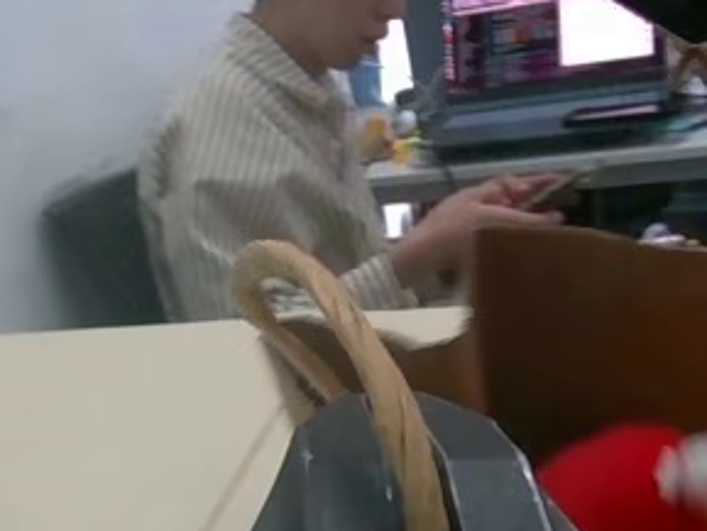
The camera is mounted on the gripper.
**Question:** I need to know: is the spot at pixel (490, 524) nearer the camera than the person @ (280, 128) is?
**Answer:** yes

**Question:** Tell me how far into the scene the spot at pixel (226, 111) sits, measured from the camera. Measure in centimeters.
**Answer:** approx. 93.8 cm

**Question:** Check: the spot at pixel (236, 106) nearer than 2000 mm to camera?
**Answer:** yes

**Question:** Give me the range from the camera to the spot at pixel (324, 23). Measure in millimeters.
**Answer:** approx. 969 mm

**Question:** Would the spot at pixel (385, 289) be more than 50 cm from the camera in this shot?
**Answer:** yes

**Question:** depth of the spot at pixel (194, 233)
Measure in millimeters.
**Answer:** approx. 922 mm

